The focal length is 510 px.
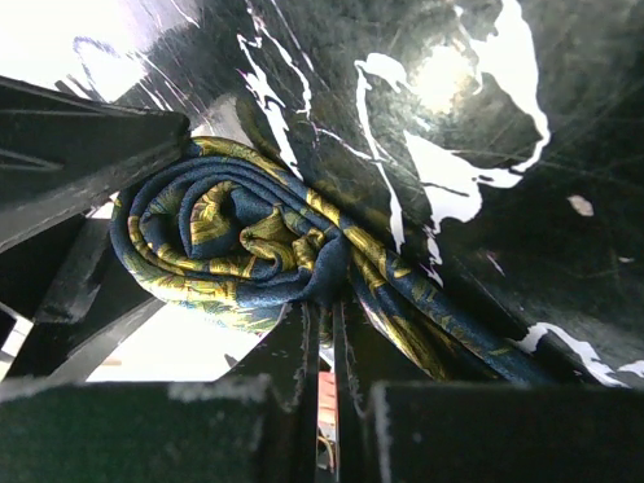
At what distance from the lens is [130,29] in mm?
149

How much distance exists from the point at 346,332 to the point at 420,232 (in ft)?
0.08

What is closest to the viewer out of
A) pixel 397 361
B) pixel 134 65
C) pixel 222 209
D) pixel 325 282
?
pixel 397 361

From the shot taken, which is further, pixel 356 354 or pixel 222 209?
pixel 222 209

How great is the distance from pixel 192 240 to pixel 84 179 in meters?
0.04

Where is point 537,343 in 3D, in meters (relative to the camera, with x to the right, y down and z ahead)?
(0.041, 0.020, 0.096)

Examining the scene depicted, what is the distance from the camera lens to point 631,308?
0.06 m

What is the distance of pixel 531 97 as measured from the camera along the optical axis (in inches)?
1.89

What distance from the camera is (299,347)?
9.4cm

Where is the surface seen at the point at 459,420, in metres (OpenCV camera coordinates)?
(0.009, 0.011, 0.032)

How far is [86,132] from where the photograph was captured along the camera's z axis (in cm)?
14.7

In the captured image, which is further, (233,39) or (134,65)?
(134,65)

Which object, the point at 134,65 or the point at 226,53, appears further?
the point at 134,65

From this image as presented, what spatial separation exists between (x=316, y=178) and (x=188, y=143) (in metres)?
0.05

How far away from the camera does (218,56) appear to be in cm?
10.7

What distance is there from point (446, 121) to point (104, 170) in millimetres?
108

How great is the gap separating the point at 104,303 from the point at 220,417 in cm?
17.8

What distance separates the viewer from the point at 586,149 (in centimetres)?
4.8

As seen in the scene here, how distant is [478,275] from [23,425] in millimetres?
76

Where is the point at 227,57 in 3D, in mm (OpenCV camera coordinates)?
(-20, -38, 104)

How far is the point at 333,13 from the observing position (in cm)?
6.3

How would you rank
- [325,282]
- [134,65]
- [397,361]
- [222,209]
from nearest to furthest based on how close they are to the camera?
[397,361] < [325,282] < [222,209] < [134,65]

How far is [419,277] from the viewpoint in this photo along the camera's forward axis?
0.11 m
